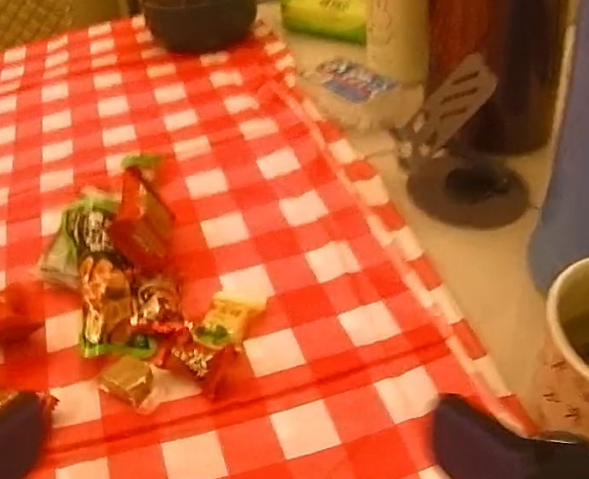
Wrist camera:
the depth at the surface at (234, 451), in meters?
~0.30m
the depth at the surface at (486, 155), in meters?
~0.49m
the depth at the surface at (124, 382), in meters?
~0.32m
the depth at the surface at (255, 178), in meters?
~0.47m
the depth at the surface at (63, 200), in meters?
~0.47m
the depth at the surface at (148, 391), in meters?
~0.33m
